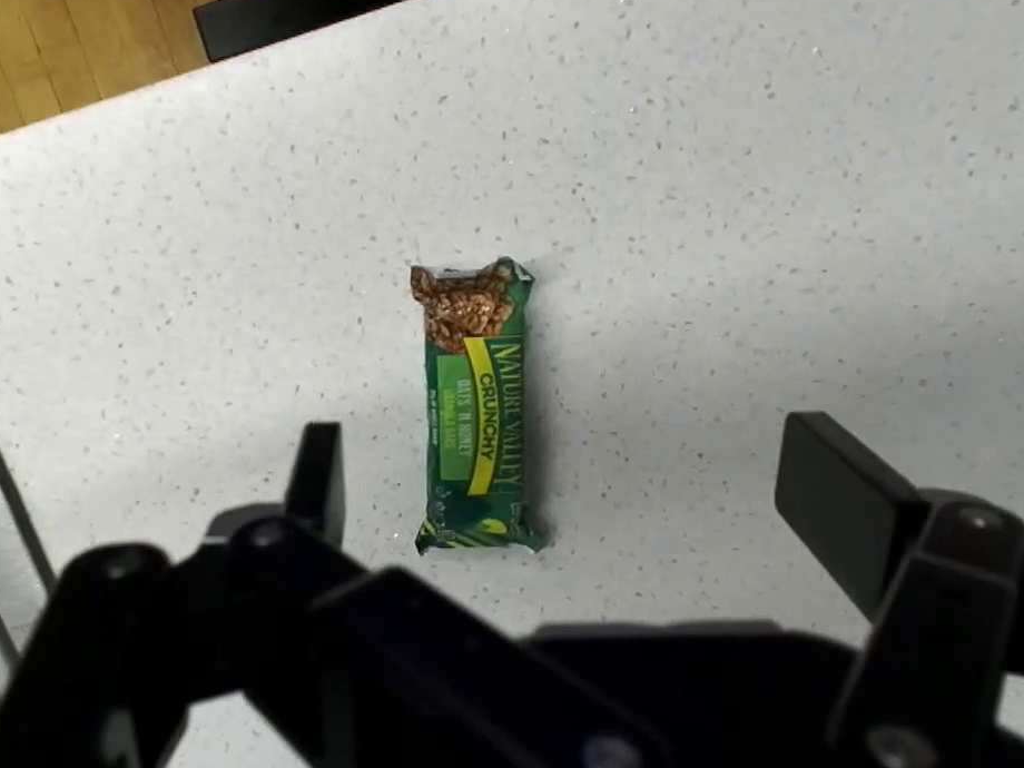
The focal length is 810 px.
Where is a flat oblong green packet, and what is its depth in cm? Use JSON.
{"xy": [475, 412], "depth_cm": 32.7}
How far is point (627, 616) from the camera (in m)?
0.370
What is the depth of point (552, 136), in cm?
33.1
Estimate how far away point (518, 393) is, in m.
0.327
